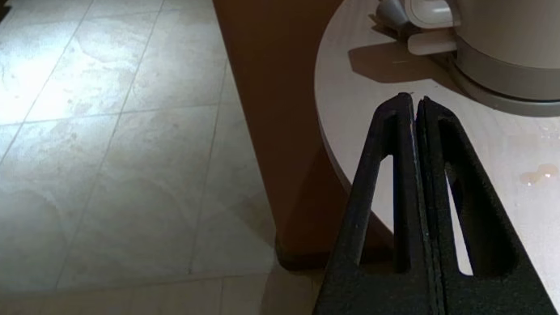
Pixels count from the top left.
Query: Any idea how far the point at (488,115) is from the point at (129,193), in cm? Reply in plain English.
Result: Just about 76.0 centimetres.
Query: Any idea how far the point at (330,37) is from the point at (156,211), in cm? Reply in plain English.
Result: Just about 57.5 centimetres.
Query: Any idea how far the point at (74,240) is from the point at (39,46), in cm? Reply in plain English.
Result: Just about 62.7 centimetres.
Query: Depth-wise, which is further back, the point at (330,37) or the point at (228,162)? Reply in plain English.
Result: The more distant is the point at (228,162).
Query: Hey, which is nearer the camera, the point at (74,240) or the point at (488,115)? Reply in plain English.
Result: The point at (488,115) sits closer.
